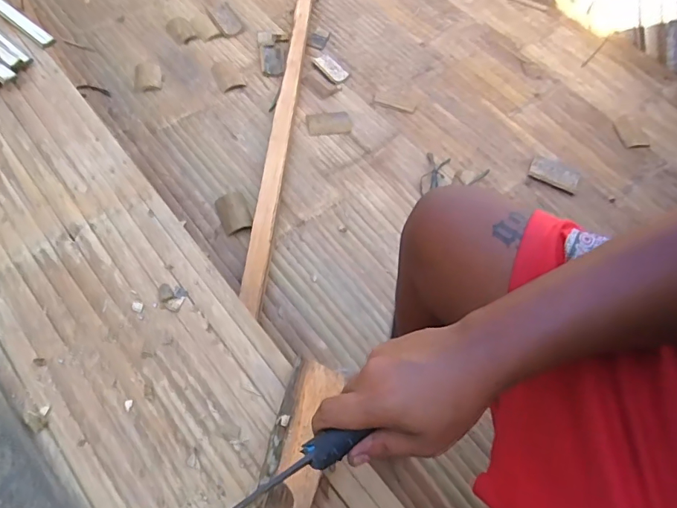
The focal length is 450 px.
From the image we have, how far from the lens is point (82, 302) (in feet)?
1.567

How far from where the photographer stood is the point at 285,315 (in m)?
0.975

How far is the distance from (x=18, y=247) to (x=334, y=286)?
2.081ft

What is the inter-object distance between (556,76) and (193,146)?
3.644ft

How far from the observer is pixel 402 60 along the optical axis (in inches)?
54.94

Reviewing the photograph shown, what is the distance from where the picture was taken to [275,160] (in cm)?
110.9

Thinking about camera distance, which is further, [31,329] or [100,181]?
[100,181]

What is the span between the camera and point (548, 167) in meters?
1.236

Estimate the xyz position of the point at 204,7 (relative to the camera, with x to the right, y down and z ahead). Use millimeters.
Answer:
(-413, -759, 1367)

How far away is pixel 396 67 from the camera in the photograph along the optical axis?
1375 millimetres

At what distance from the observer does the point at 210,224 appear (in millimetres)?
1066

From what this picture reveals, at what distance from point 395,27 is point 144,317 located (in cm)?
132.7

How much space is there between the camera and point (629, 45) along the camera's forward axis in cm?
151.5

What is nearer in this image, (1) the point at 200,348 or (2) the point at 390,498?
(2) the point at 390,498

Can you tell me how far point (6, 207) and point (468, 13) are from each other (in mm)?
1518

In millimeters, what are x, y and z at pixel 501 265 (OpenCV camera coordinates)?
(151, 11, 425)

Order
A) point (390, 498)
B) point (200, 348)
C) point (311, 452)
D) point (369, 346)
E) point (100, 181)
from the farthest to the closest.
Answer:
point (369, 346)
point (100, 181)
point (200, 348)
point (390, 498)
point (311, 452)

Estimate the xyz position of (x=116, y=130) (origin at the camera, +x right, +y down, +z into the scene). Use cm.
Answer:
(-59.4, -33.0, 117.4)

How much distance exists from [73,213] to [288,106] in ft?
2.518

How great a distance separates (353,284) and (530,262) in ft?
2.061

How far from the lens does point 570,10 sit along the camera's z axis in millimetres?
1627

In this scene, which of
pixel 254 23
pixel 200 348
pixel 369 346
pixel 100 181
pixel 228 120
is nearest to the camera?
pixel 200 348
